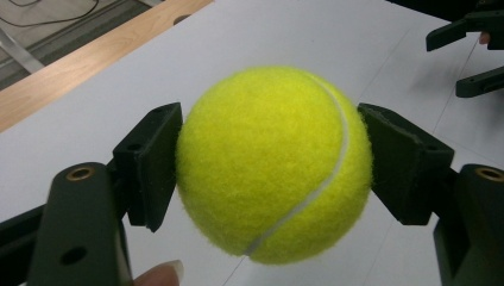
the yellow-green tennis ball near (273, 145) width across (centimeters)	7
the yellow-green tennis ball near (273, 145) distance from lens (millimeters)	77
